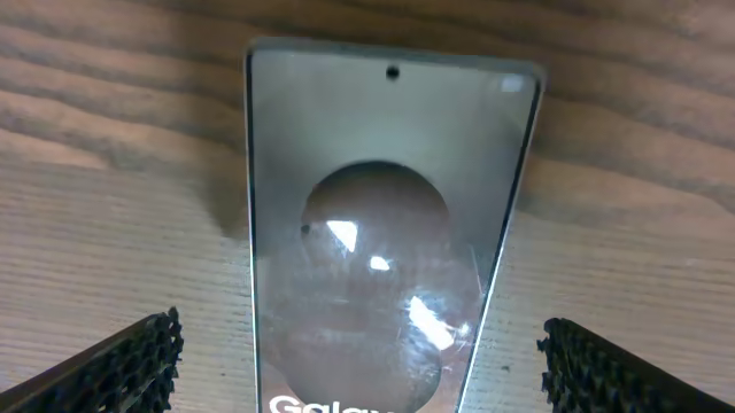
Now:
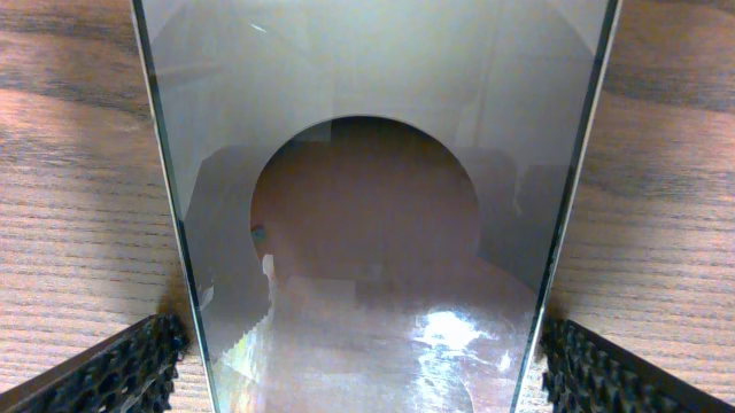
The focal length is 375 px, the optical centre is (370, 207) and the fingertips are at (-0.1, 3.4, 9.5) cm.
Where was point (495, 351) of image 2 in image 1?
[458, 320]
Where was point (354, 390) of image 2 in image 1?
[359, 347]
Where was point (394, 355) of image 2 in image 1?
[388, 320]
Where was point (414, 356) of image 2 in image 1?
[402, 321]
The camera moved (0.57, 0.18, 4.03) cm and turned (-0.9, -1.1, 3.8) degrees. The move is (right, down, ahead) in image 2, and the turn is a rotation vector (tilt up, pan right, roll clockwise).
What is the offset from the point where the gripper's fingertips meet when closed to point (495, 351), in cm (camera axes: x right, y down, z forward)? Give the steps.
Match in image 1: (458, 320)
Lens distortion: small
Without the rotation = (458, 320) rotated by (0.9, 1.1, -3.8) degrees = (472, 308)
Parallax in y = 308 - 351 = -43 px
Pixels from centre = 308 - 207 = 101 px
Depth = (focal length × move down - pixels from centre × move ahead) / parallax = (375 × 0.18 - 101 × 4.03) / (-43) = (67.5 - 407.03) / (-43) = -339.53 / (-43) = 7.9 cm
Right of the camera = (x - centre x) × depth / focal length = (495 - 370) × 7.9 / 375 = 2.6 cm
Down from the camera = (y - centre y) × depth / focal length = (351 - 207) × 7.9 / 375 = 3.0 cm
From the fingertips = (right, down, depth) - fingertips = (2.6, 3.0, 7.9) - (-0.1, 3.4, 9.5) = (2.7, -0.4, -1.6) cm
Would the fingertips close on that exact spot? maybe
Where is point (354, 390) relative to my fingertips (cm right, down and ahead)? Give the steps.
Match in image 1: (359, 347)
Lens distortion: small
Without the rotation = (359, 347) rotated by (0.9, 1.1, -3.8) degrees = (375, 340)
Parallax in y = 340 - 390 = -50 px
Pixels from centre = 340 - 207 = 133 px
Depth = (focal length × move down - pixels from centre × move ahead) / parallax = (375 × 0.18 - 133 × 4.03) / (-50) = (67.5 - 535.99) / (-50) = -468.49 / (-50) = 9.4 cm
Right of the camera = (x - centre x) × depth / focal length = (354 - 370) × 9.4 / 375 = -0.4 cm
Down from the camera = (y - centre y) × depth / focal length = (390 - 207) × 9.4 / 375 = 4.6 cm
From the fingertips = (right, down, depth) - fingertips = (-0.4, 4.6, 9.4) - (-0.1, 3.4, 9.5) = (-0.3, 1.2, -0.1) cm
Would the fingertips close on that exact spot? maybe
